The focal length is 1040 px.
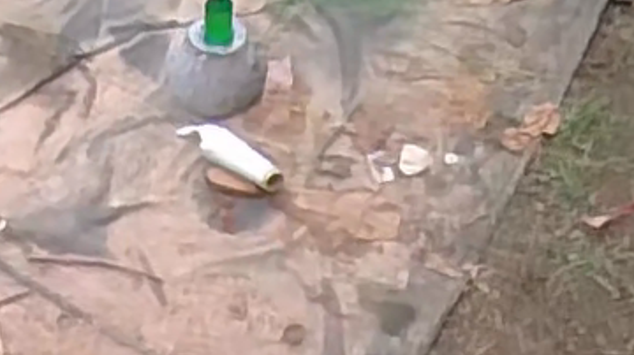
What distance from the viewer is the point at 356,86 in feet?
5.33

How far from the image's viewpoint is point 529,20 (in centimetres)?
171.2

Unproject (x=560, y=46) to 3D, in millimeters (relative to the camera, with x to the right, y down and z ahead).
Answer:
(381, -206, 1676)

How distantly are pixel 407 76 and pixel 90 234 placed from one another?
55.6 cm

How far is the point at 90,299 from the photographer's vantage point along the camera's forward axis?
138.5cm

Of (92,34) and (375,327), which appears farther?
(92,34)

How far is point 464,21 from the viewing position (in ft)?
5.63

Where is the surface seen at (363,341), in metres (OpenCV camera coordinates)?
(0.060, 0.216, 1.379)

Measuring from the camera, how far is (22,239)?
4.661 feet

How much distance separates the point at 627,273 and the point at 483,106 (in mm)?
325

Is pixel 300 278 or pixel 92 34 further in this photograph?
pixel 92 34

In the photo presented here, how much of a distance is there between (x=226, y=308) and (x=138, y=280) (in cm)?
12.8

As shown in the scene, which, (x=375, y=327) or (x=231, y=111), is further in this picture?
(x=231, y=111)

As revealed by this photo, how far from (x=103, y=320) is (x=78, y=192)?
206 mm

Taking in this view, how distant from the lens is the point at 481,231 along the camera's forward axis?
147.3 centimetres

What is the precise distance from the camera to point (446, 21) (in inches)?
67.52

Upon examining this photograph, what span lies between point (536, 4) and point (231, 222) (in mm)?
644

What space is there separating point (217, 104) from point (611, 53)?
2.049ft

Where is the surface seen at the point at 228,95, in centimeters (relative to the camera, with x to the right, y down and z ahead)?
(-13.2, -12.1, 153.1)

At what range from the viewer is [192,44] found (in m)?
1.50

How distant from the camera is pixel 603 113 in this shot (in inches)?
62.83
